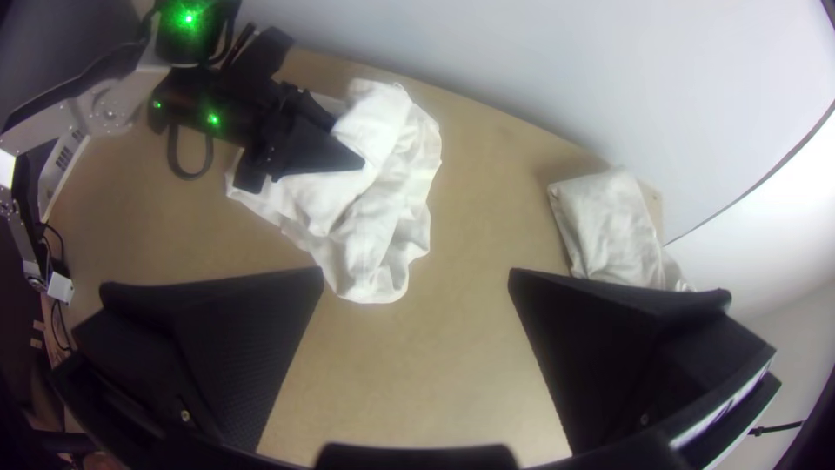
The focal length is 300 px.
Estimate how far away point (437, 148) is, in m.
0.338
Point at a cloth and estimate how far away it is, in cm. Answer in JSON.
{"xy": [352, 214], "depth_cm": 26.7}
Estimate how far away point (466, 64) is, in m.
0.528
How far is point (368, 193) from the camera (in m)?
0.288
